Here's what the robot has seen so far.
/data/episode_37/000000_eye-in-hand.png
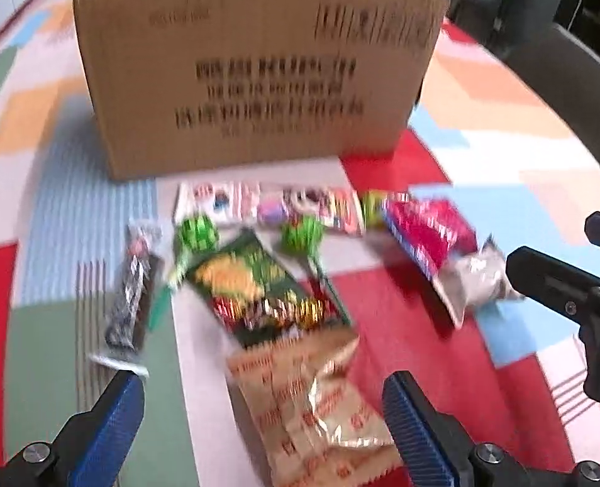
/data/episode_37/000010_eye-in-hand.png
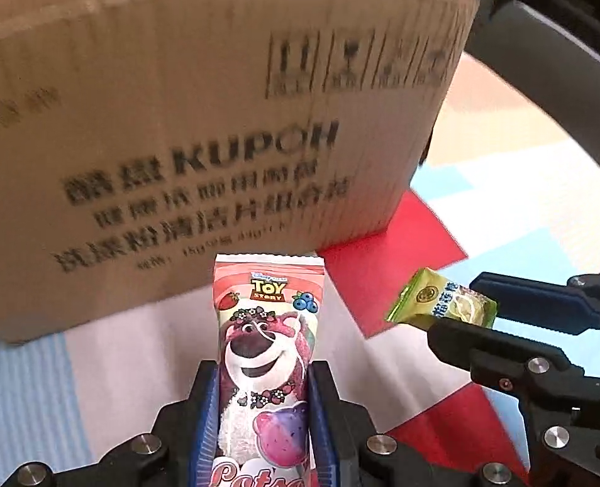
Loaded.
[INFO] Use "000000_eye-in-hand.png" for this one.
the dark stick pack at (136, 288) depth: 20.0 cm.
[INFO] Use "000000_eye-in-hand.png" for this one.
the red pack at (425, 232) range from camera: 23.7 cm.
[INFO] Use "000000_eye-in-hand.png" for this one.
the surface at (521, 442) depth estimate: 18.6 cm.
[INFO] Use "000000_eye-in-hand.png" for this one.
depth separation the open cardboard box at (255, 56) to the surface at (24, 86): 13.4 cm.
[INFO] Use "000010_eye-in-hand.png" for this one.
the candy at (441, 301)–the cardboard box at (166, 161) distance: 11.1 cm.
